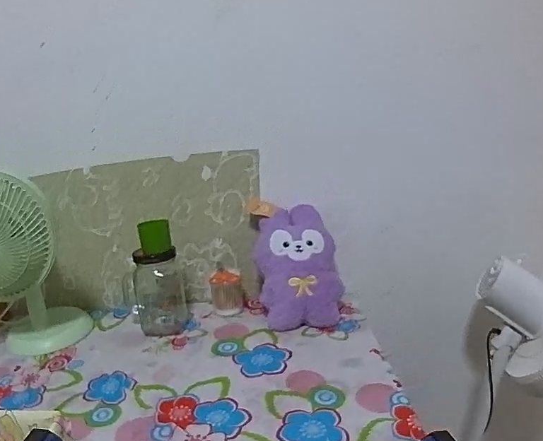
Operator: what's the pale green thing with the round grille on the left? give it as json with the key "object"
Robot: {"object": "fan"}
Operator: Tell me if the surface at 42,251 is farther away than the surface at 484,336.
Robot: Nope.
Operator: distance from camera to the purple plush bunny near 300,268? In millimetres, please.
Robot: 700mm.
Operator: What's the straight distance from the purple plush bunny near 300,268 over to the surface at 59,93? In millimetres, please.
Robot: 546mm.
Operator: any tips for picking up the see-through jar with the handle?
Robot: grip it gently, keep it upright
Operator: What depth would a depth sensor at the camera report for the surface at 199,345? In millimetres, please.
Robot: 648mm.
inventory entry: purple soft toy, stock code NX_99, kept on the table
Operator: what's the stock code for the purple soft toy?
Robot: the stock code is NX_99.
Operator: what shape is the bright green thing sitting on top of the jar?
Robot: it's roughly cylindrical, like a little cup.
